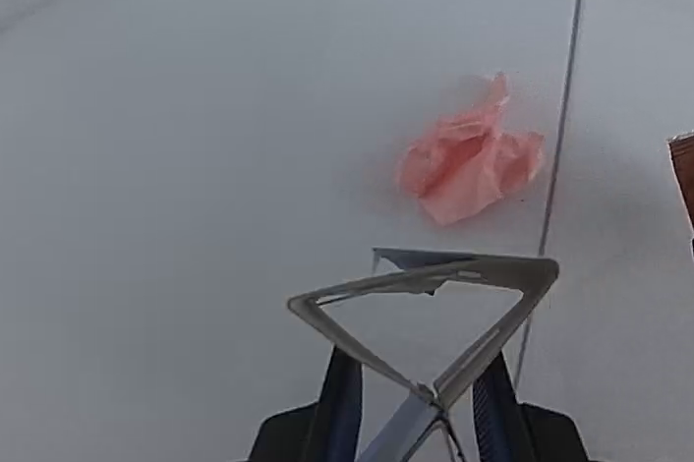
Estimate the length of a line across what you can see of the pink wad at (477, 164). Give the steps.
Physical size ≈ 3.4 cm
Endpoints: (442, 118), (503, 198)
Apparent size = √((503 − 442)² + (198 − 118)²) = 101 px
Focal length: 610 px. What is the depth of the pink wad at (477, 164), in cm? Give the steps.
Distance from the camera = focal length × physical size / apparent size = 610 × 3.4 / 101 = 20.5 cm
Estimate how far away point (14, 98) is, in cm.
21.3
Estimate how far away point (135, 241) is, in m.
0.201
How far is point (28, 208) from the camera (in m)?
0.200
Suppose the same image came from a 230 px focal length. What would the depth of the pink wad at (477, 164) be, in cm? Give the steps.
Distance from the camera = focal length × physical size / apparent size = 230 × 3.4 / 101 = 7.7 cm
